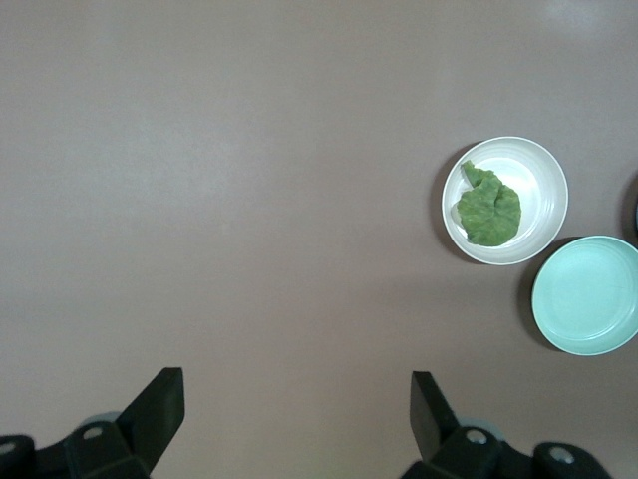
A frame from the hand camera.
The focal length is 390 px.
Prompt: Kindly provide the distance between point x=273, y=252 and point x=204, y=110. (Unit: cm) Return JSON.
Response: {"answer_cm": 24.3}

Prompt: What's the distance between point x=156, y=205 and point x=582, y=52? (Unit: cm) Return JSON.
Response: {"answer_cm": 70.5}

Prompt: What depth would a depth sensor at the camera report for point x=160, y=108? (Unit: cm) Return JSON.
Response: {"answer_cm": 58.7}

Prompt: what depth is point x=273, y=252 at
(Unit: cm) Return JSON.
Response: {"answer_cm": 61.9}

